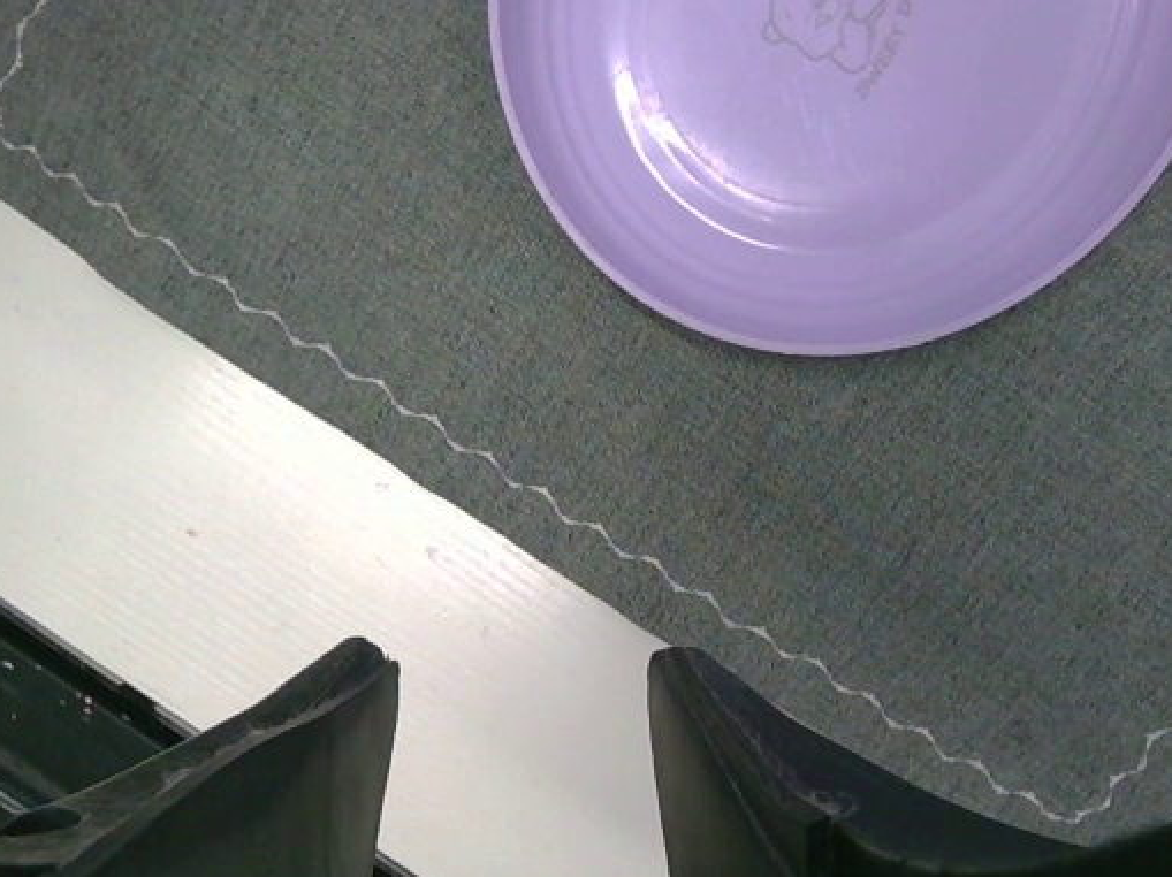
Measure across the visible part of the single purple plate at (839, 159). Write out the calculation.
Physical size: about 17.1 cm
Edge pixels: (530, 178), (1157, 178)
Size in the image = 1157 - 530 = 627 px
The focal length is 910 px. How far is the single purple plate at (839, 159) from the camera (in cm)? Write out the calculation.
Depth = focal length * physical size / size in the image = 910 * 17.1 / 627 = 24.8 cm
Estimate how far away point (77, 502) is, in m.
0.342
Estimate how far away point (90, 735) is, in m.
0.363
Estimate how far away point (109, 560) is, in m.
0.345
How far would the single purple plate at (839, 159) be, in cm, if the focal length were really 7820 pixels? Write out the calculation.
Depth = focal length * physical size / size in the image = 7820 * 17.1 / 627 = 213.3 cm
